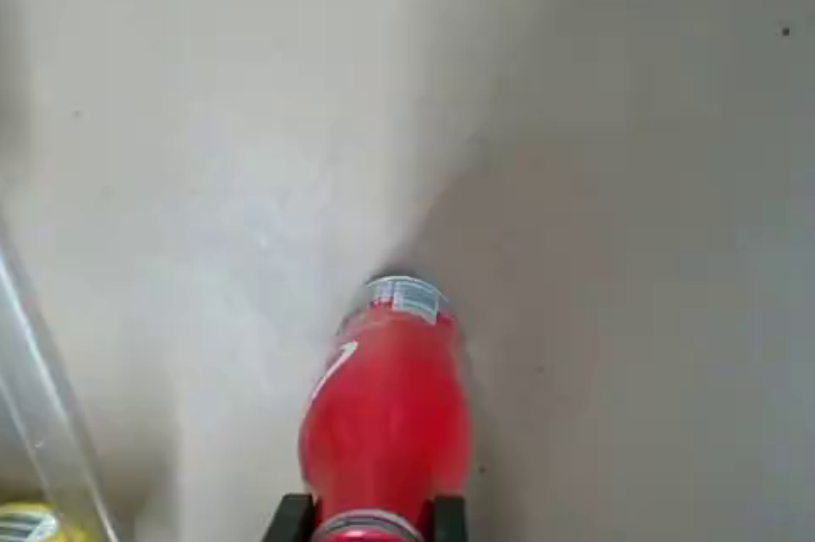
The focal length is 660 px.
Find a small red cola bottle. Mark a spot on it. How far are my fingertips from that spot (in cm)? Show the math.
Where the fingertips would meet: pixel (375, 532), depth: about 15.6 cm
Small red cola bottle: pixel (386, 435), depth: about 16.7 cm
Forward = object depth - fingertip depth = 16.7 - 15.6 = 1.1 cm
Right of the fingertips: about 0.2 cm
Down from the fingertips: about -2.1 cm
Distance = sqrt(forward^2 + right^2 + down^2) = sqrt(1.1^2 + 0.2^2 + (-2.1)^2) = 2.4 cm
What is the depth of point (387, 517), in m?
0.138
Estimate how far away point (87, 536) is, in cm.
34.4
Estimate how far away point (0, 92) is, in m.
0.292
